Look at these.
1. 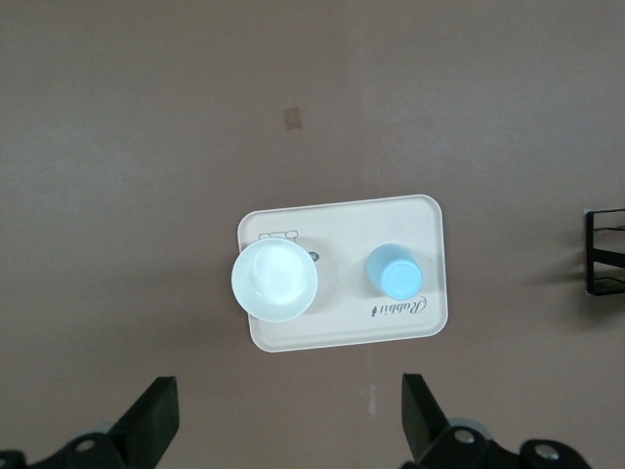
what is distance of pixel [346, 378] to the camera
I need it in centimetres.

60.5 centimeters

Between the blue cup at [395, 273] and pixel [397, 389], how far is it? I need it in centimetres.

22.7 centimeters

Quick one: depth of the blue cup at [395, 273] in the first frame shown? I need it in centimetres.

49.8 centimeters

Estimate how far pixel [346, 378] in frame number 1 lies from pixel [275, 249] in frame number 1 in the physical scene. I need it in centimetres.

24.0 centimeters

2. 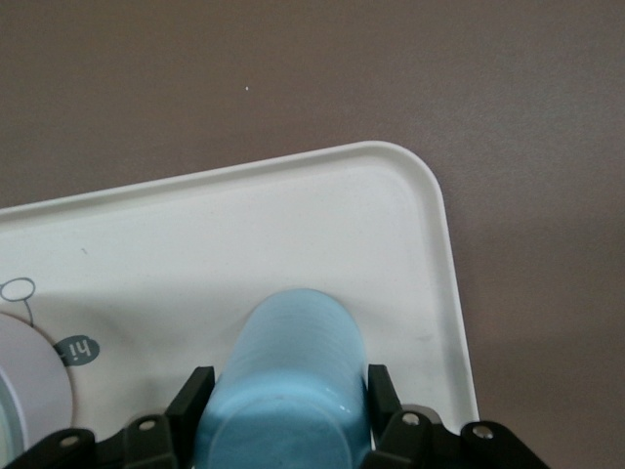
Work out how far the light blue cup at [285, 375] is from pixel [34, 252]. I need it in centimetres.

16.2 centimeters

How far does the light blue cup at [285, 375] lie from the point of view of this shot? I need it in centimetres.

12.4 centimeters

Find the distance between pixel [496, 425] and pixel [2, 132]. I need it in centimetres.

25.9 centimeters

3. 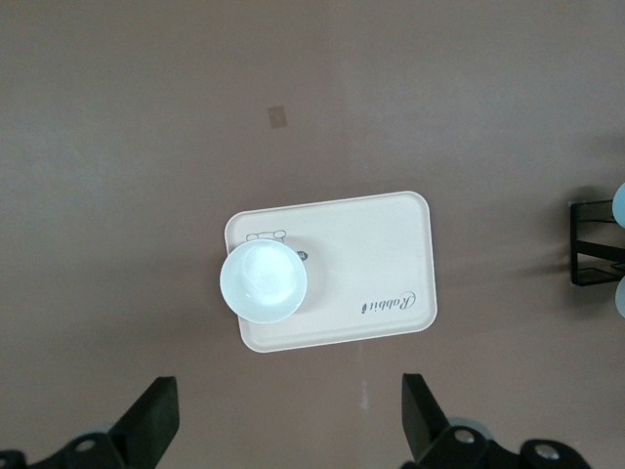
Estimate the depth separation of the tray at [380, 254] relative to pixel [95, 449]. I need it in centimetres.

47.8 centimeters

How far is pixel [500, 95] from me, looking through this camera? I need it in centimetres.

55.3 centimeters

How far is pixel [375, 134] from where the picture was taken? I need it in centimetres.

55.4 centimeters

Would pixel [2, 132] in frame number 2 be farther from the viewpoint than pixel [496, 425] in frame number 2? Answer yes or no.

yes

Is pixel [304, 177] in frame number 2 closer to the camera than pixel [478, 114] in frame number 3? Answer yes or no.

yes

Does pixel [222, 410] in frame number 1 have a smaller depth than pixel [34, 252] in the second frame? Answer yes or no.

no

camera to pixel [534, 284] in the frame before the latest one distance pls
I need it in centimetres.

19.5 centimeters

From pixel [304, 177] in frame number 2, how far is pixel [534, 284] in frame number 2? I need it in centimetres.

13.1 centimeters

